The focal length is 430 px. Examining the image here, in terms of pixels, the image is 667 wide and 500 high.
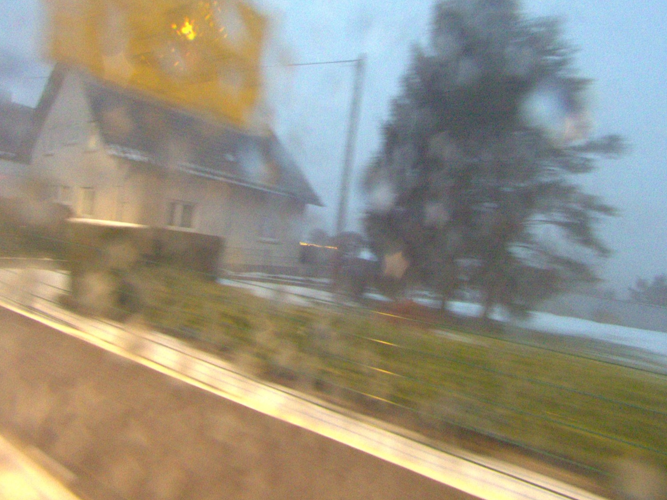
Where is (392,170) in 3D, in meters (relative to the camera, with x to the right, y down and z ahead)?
(1.97, -2.56, 14.45)

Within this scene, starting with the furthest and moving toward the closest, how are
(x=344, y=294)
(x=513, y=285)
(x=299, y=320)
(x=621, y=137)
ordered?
1. (x=344, y=294)
2. (x=513, y=285)
3. (x=299, y=320)
4. (x=621, y=137)

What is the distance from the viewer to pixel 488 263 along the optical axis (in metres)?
13.1

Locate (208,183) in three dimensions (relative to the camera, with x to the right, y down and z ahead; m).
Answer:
(-5.63, -2.88, 19.39)

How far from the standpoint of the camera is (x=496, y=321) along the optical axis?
18.0m

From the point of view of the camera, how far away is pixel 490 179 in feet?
48.4

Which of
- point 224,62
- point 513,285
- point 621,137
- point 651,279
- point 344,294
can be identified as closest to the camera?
point 224,62

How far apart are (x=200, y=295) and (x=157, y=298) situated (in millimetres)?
716

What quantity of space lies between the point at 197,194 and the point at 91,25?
18.9 metres

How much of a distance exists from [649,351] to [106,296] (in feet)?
54.5

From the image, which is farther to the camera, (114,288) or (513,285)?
(513,285)

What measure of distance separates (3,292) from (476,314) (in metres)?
18.3

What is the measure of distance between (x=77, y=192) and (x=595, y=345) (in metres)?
20.7

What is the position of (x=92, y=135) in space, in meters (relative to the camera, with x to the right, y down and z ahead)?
(-10.28, -4.67, 18.37)

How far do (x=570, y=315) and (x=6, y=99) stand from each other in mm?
43489

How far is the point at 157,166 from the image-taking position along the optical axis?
5314 mm

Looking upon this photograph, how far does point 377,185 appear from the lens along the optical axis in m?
15.7

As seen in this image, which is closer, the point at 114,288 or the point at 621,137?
the point at 621,137

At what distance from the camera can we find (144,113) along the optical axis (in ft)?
17.0

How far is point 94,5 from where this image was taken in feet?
3.60

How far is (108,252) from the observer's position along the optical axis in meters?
6.28

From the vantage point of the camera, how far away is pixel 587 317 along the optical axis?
33354mm

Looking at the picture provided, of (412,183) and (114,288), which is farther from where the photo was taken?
(412,183)
